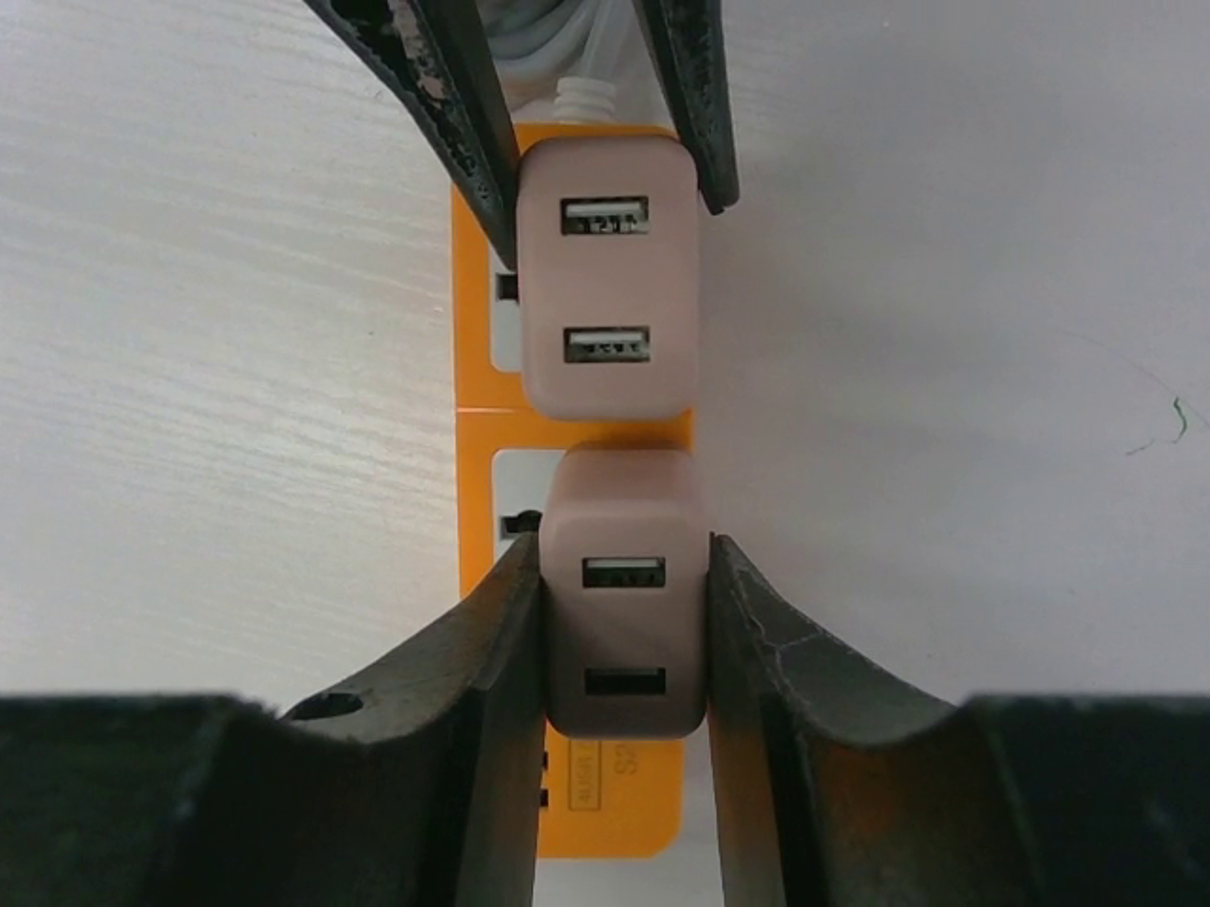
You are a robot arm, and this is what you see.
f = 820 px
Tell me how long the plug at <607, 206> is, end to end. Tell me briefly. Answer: It comes to about 4.1 centimetres.
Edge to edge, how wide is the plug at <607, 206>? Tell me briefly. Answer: Maybe 2.7 centimetres.
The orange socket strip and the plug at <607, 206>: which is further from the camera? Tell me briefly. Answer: The orange socket strip is farther.
